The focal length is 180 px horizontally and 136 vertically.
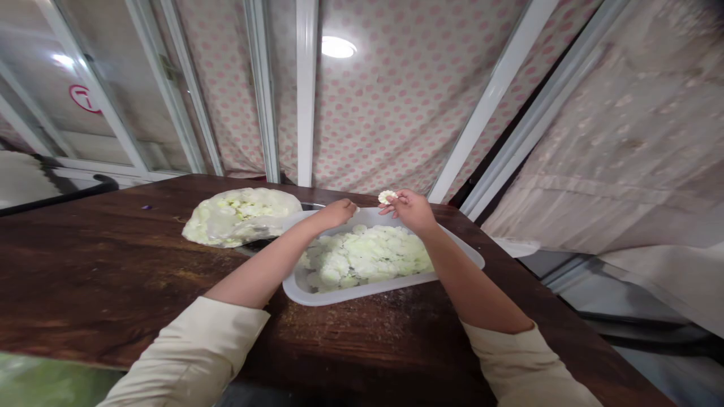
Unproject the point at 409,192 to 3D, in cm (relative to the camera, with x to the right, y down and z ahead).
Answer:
(9.6, -2.6, 31.0)

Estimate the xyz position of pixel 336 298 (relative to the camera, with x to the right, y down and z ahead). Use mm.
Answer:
(-23, 158, 223)

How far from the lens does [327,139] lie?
29.26 inches

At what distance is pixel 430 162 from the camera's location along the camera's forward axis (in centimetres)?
77.1

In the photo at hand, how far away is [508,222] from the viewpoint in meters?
0.80

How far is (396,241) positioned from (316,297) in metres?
0.25

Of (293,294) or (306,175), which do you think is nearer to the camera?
(293,294)

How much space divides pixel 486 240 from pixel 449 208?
31.0cm

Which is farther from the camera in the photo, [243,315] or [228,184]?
[228,184]

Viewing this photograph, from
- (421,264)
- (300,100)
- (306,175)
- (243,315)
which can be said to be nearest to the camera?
(243,315)

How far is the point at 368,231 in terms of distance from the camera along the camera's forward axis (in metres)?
0.47

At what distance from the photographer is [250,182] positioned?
822 mm

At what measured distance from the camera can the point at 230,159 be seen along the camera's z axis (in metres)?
0.82

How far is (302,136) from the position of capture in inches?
26.30

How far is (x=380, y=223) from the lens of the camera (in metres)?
0.51

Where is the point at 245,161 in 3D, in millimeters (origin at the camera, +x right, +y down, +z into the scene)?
(-495, -255, 804)

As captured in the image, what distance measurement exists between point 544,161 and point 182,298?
3.451 ft

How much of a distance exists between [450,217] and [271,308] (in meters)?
0.71

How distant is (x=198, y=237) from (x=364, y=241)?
0.35m

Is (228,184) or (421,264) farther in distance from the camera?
(228,184)

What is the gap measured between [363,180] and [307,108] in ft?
1.40

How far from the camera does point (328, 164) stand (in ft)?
2.66

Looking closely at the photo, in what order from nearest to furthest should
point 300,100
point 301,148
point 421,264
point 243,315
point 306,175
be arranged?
point 243,315
point 421,264
point 300,100
point 301,148
point 306,175
